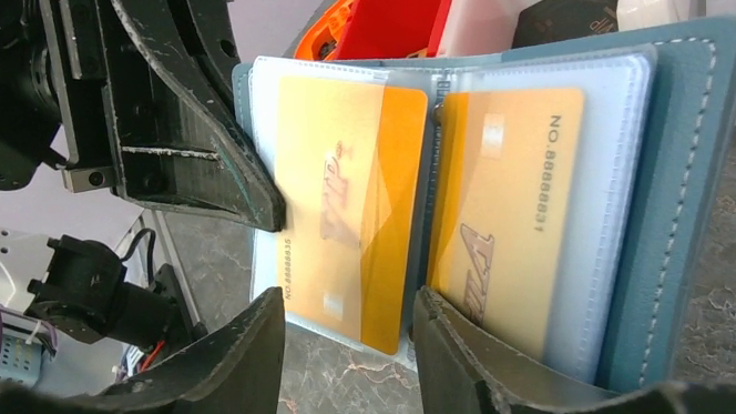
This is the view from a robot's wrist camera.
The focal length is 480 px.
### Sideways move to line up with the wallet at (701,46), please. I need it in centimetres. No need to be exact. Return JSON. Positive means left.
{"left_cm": -6}

